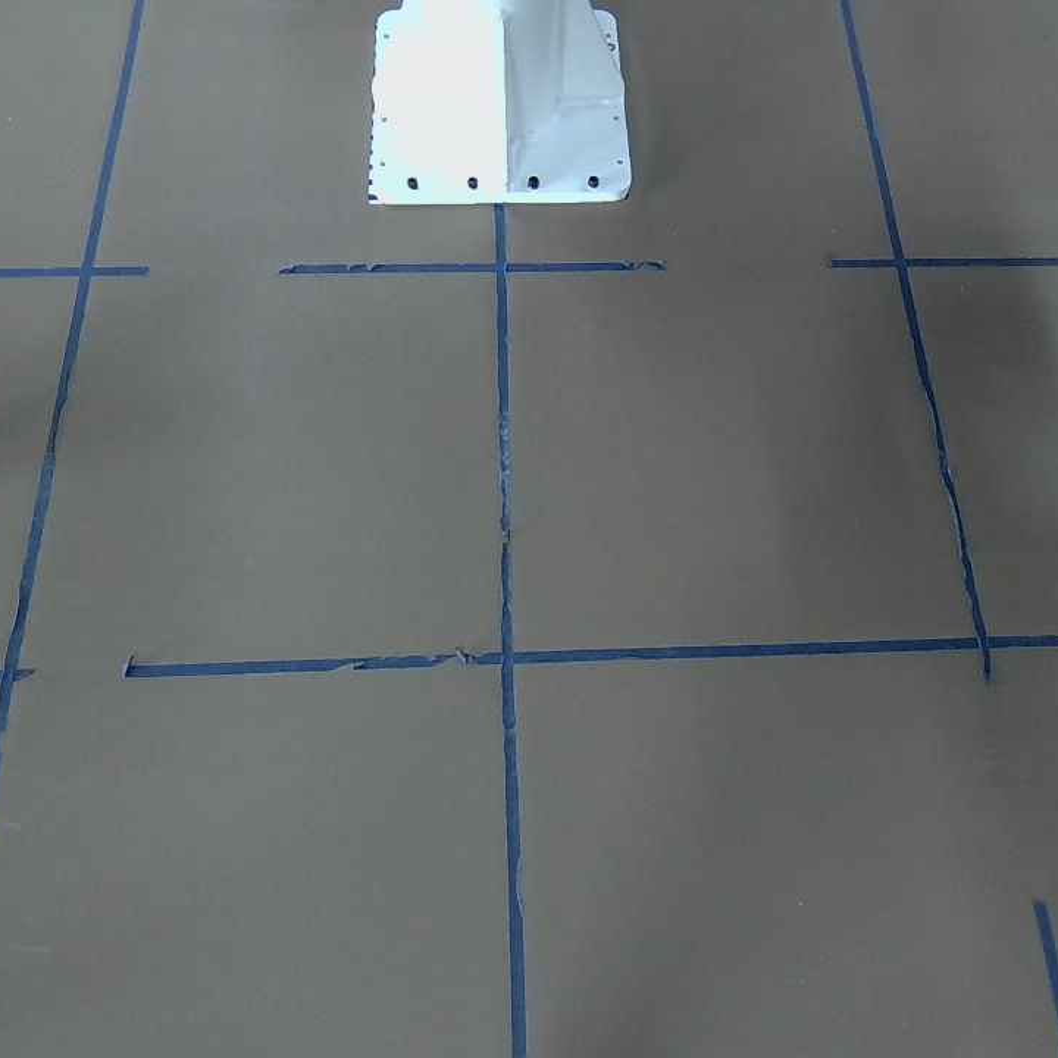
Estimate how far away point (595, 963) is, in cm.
74.7
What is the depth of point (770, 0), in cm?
116.8
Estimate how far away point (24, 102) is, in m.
1.06
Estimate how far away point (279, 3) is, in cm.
112.8
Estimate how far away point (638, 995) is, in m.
0.74
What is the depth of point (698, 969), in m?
0.74
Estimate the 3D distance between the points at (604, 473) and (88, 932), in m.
0.54
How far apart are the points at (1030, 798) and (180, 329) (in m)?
0.84
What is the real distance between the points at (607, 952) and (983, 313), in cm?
69.8
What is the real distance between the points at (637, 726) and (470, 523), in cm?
22.5
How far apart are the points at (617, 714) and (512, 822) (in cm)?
11.8
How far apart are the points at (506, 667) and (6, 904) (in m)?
0.41
